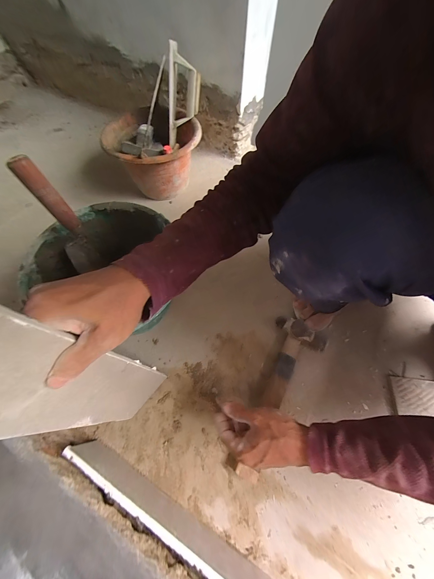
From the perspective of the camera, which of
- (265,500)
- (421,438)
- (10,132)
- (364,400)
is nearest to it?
(421,438)

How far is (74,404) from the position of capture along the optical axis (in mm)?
252

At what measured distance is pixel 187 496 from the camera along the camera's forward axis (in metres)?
0.385

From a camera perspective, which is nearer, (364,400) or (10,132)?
(364,400)

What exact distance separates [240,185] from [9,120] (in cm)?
103.5

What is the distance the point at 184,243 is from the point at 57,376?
0.544 feet

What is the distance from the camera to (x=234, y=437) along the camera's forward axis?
0.317 meters

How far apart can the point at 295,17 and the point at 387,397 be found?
38.47 inches

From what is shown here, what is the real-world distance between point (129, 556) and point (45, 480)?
4.51 inches

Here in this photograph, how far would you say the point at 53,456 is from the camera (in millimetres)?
327

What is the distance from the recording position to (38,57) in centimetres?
77.0

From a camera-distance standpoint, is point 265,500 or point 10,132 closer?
point 265,500

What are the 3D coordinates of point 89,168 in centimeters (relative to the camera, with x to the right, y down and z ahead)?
(-38.1, -36.1, 69.0)

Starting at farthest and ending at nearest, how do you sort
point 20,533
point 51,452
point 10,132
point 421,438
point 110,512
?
point 10,132, point 51,452, point 110,512, point 421,438, point 20,533

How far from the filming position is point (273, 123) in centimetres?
26.1

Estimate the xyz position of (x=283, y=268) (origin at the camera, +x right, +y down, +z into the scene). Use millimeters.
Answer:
(66, -20, 227)

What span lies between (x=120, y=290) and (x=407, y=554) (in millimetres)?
571

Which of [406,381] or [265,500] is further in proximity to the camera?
[406,381]

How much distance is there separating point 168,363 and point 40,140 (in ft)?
2.845

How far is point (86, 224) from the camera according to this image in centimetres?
45.2

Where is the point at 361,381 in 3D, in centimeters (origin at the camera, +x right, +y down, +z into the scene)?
(29.3, 18.7, 46.6)

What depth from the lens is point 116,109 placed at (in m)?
0.823

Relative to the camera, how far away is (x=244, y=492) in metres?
0.387
